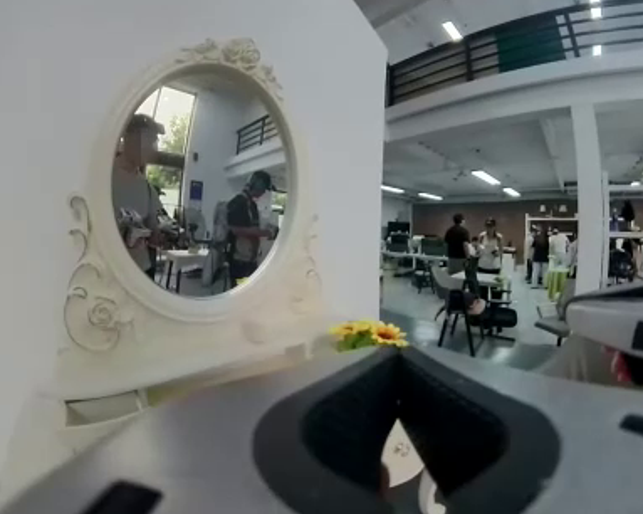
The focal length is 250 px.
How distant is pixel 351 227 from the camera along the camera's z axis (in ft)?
3.024

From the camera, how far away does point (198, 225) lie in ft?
2.057

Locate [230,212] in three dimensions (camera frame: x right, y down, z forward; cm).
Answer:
(-23.9, -11.1, 67.4)

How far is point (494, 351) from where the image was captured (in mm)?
1981

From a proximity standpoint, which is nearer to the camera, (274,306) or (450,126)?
(274,306)

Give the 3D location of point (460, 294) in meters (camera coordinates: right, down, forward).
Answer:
(1.173, 0.360, 1.963)

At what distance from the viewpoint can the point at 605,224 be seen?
1227 mm

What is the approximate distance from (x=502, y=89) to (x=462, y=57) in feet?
3.072

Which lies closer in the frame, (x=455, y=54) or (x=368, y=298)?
(x=368, y=298)

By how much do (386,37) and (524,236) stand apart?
4.839 meters

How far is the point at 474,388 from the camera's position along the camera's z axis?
61mm

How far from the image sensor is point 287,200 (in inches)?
30.56

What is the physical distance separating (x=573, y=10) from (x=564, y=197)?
3.608 metres

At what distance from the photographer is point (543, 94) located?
1.517 metres

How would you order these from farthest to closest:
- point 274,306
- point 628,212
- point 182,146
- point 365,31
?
point 628,212 > point 365,31 > point 274,306 > point 182,146

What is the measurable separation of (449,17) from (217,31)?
16.481ft

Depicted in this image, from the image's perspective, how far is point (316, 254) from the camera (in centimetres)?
81.4

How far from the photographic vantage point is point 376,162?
100.6 centimetres

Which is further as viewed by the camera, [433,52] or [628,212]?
[433,52]

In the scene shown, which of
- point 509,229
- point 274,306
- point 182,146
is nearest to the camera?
point 182,146

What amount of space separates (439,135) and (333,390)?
3.412 metres

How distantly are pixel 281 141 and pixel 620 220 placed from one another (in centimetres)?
277.7

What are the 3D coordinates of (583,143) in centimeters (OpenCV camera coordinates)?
(221.8, -95.5, 128.5)
